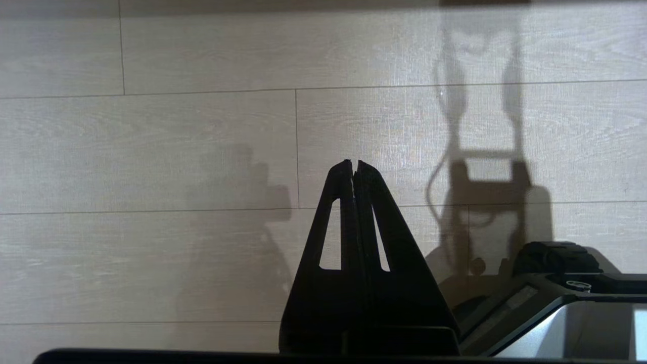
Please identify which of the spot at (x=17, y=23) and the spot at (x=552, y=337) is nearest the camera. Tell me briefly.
That would be the spot at (x=552, y=337).
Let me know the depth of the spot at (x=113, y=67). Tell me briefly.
Depth: 21.4 in.
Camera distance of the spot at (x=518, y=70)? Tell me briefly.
It's roughly 20.8 in from the lens.
